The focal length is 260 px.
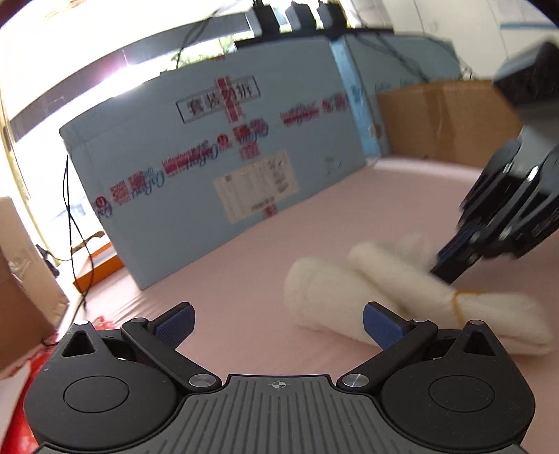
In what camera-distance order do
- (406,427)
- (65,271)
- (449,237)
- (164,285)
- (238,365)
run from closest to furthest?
1. (406,427)
2. (238,365)
3. (449,237)
4. (164,285)
5. (65,271)

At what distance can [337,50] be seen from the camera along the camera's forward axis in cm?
42.1

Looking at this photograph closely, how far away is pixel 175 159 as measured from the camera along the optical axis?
1.086ft

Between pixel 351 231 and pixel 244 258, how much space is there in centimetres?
13.8

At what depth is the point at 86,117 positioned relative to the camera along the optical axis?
0.828 feet

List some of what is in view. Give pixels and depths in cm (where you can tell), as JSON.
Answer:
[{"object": "big light-blue carton", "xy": [209, 157], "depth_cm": 35.4}, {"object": "yellow rubber band", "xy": [458, 307]}, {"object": "brown cardboard box", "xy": [444, 118], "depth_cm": 32.9}, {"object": "white shopping bag", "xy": [384, 290], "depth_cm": 14.3}]

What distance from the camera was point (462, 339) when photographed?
70mm

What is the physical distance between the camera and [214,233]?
38.6 centimetres

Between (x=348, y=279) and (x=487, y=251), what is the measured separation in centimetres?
9.3

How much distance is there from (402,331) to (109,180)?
36.6 centimetres

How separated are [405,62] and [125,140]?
594 mm

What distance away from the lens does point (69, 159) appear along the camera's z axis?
25.7cm

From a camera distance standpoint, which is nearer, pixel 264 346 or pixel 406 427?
pixel 406 427

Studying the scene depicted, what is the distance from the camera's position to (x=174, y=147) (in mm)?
327

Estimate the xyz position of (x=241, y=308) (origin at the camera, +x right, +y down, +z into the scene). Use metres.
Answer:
(-0.037, 0.065, 0.247)

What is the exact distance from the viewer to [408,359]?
0.226 feet

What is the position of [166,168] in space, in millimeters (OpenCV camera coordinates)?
(-158, -101, 328)

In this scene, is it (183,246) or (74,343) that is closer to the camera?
(74,343)
